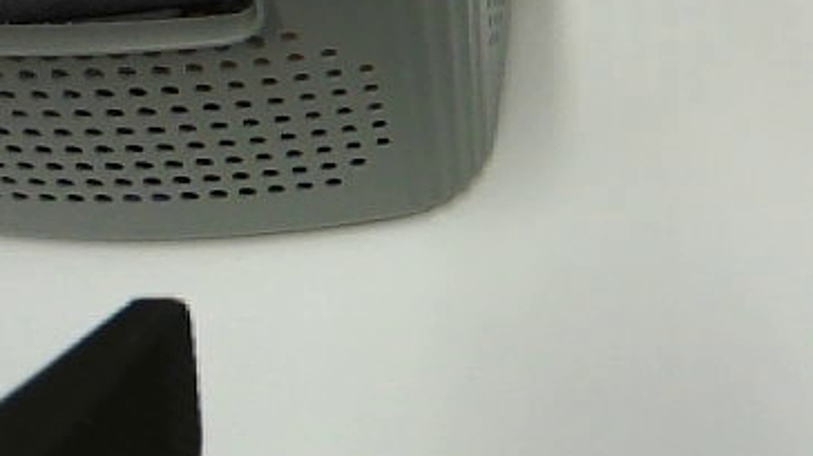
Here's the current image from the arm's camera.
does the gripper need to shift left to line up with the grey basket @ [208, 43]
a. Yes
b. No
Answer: a.
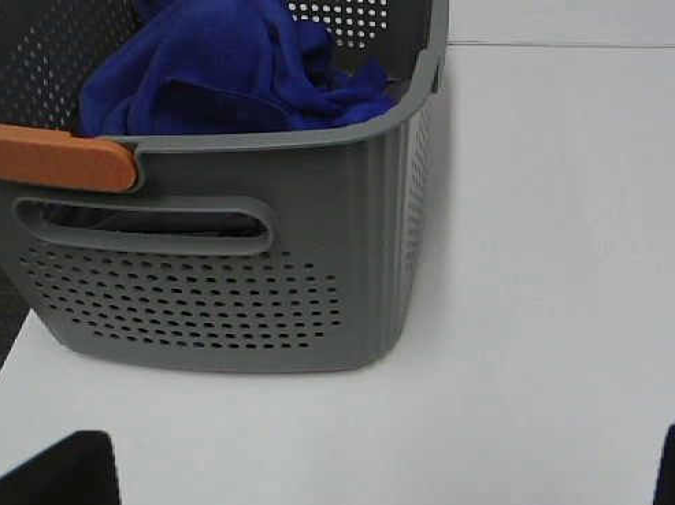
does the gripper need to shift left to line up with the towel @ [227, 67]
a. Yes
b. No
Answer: a.
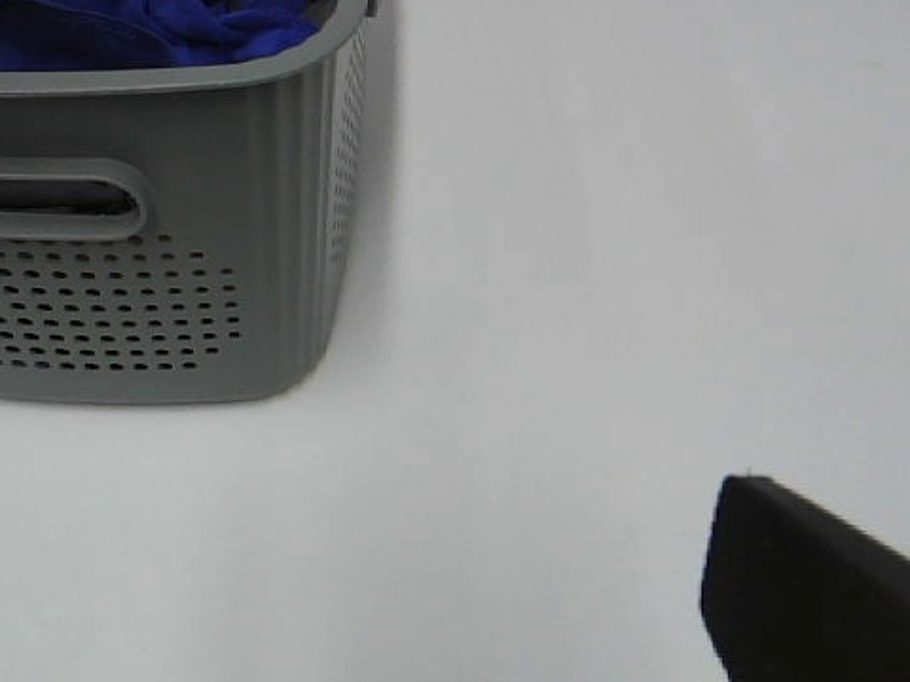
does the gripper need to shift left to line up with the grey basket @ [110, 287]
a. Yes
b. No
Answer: a.
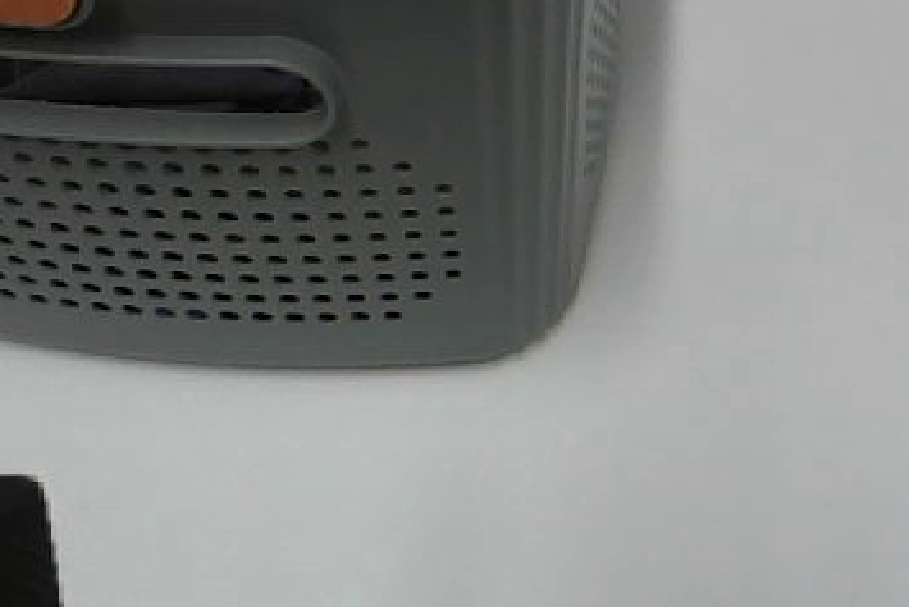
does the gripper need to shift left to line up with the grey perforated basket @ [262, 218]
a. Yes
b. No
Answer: a.
